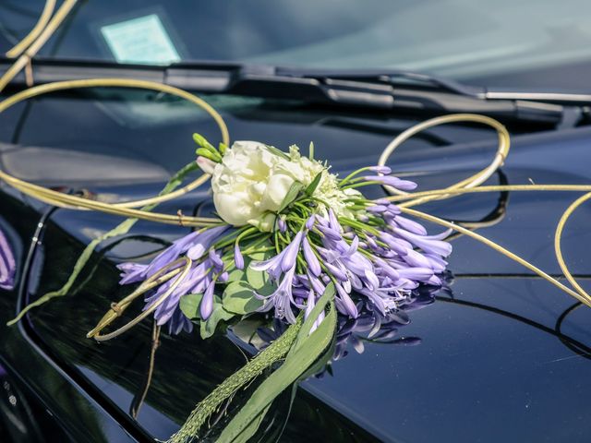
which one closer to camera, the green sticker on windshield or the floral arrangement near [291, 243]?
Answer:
the floral arrangement
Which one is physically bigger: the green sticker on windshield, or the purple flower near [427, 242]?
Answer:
the green sticker on windshield
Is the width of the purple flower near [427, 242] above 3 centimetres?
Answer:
no
